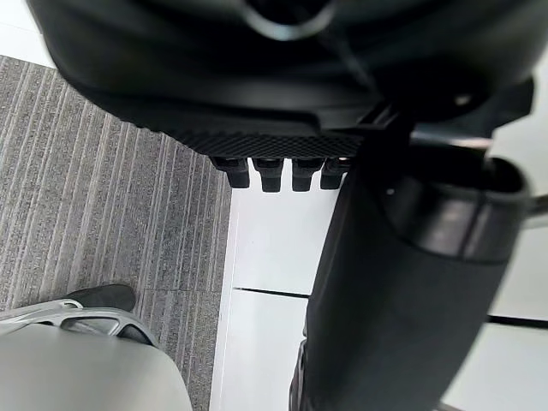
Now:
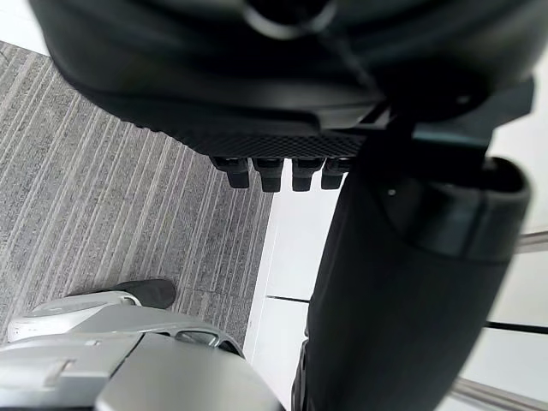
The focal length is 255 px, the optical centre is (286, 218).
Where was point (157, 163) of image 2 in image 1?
[96, 156]
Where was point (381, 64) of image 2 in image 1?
on the gripper
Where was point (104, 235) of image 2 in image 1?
[44, 242]
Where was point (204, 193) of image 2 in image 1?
[154, 184]
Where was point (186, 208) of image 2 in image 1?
[135, 203]
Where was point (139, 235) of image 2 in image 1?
[84, 238]
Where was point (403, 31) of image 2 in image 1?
on the gripper
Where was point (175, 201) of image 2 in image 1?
[122, 197]
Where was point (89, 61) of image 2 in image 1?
on the gripper
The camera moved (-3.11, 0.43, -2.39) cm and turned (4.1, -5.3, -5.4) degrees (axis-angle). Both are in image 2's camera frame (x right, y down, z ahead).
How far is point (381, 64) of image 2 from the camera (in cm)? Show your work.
Same point in image 1: it moves with the camera, so can't triangulate
Depth: about 4.4 cm
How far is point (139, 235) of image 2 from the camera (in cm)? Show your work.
Same point in image 1: (84, 238)
Lens distortion: small
Without the rotation = (84, 238) rotated by (-4.1, 5.3, 5.4) degrees = (117, 238)
Disparity in x = 117 - 139 = -22 px
Pixels from centre = 117 - 286 = -169 px
Depth = (focal length * move right - pixels from centre * move ahead) / disparity = (255 * (-3.11) - (-169) * (-2.39)) / (-22) = (-793.05 - 403.91) / (-22) = -1196.96 / (-22) = 54.4 cm
